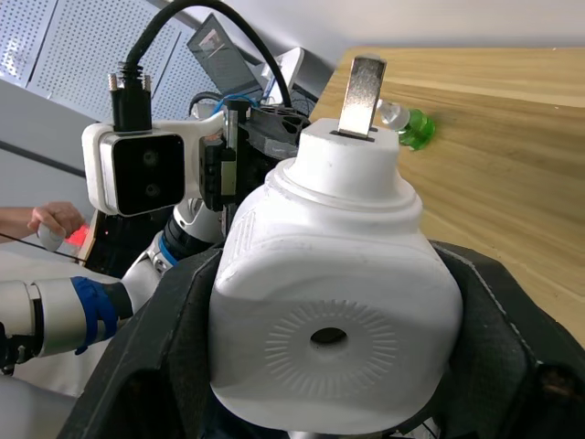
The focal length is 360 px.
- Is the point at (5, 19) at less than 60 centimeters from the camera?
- nope
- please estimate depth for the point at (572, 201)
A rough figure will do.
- The depth is 29 centimeters.
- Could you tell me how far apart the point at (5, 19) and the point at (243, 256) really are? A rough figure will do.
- Roughly 157 centimeters.
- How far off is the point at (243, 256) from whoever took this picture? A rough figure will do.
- 7 centimeters or so.
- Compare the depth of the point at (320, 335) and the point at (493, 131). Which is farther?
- Farther: the point at (493, 131)
